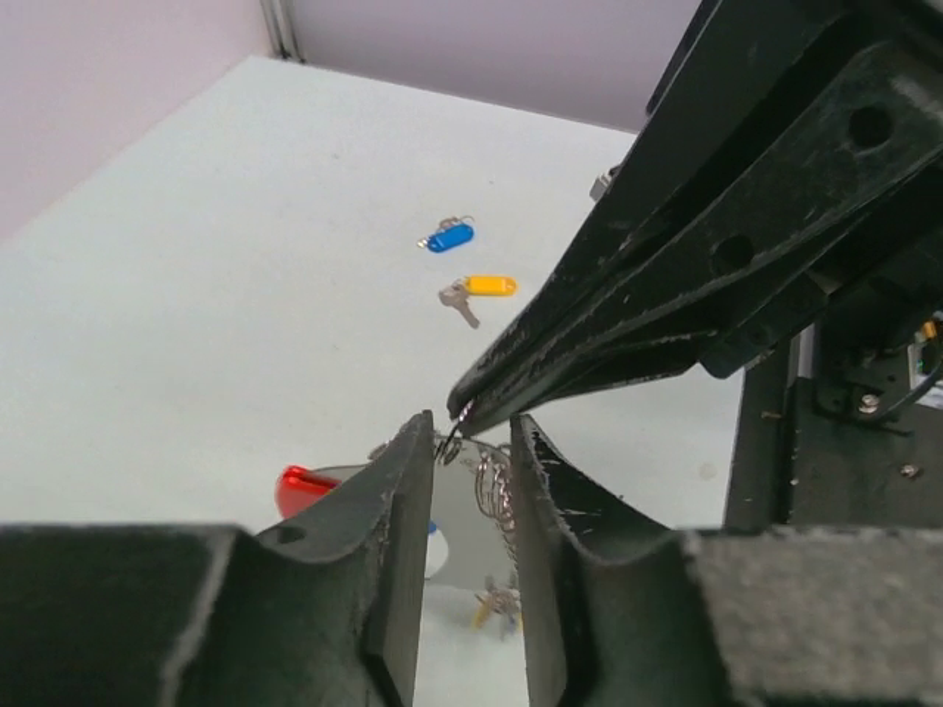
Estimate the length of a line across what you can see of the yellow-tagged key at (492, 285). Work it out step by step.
Physical span ≈ 4.7 cm
Edge pixels: (464, 285), (516, 285)
Span in pixels = 516 - 464 = 52 px
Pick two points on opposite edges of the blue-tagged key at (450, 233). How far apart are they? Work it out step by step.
Physical span ≈ 5.5 cm
Edge pixels: (419, 246), (470, 225)
Span in pixels = √((470 - 419)² + (246 - 225)²) = 55 px
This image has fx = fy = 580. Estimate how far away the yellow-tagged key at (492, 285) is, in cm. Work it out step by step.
Depth = focal length × physical span / span in pixels = 580 × 4.7 / 52 = 52.4 cm
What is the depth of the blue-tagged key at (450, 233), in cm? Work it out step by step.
Depth = focal length × physical span / span in pixels = 580 × 5.5 / 55 = 58.0 cm
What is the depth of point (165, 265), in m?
0.548
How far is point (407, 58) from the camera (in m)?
0.798
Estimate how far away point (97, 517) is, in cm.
39.7
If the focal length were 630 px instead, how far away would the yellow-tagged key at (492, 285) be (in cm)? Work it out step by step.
Depth = focal length × physical span / span in pixels = 630 × 4.7 / 52 = 56.9 cm
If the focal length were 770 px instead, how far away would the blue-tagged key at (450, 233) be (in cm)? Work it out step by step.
Depth = focal length × physical span / span in pixels = 770 × 5.5 / 55 = 77.0 cm
